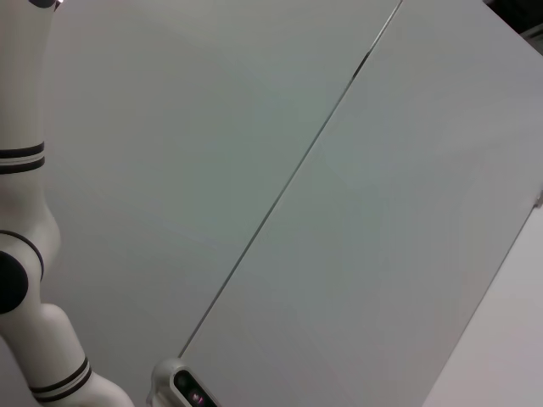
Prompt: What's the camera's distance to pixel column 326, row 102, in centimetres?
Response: Approx. 80.4 centimetres

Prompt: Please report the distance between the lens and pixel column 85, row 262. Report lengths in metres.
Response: Approx. 0.719 metres

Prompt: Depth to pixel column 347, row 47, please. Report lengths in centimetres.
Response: Approx. 80.8 centimetres

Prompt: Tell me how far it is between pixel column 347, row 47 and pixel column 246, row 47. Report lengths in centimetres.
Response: Approx. 16.2 centimetres

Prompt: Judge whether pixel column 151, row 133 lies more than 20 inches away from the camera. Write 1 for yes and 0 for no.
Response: 1

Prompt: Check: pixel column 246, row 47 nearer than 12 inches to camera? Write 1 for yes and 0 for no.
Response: 0

